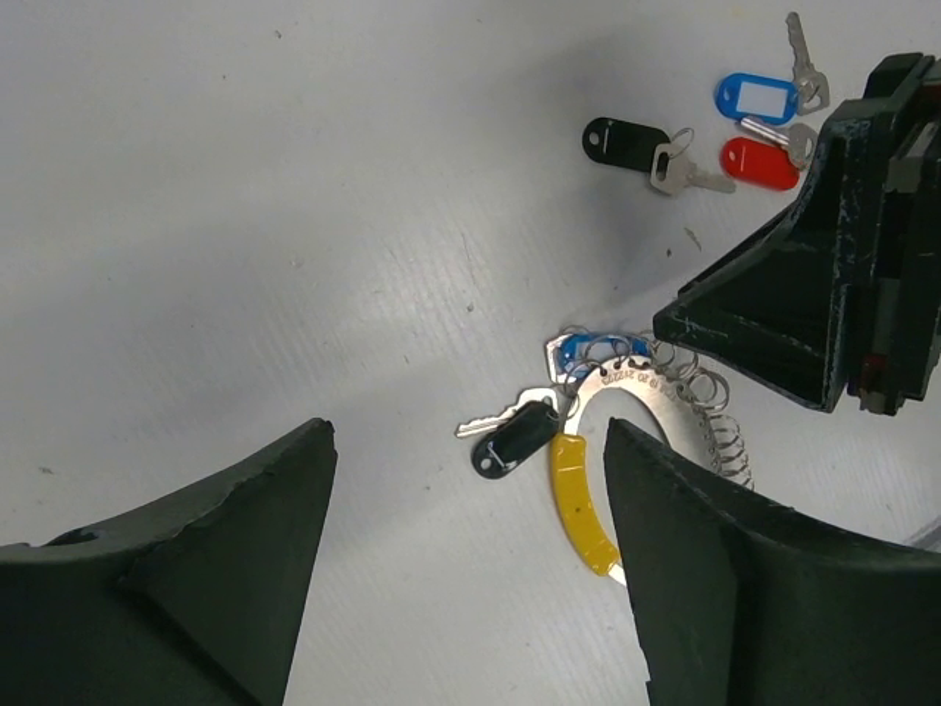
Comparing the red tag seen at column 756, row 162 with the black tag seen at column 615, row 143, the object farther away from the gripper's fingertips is the red tag.
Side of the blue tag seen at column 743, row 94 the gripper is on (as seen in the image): left
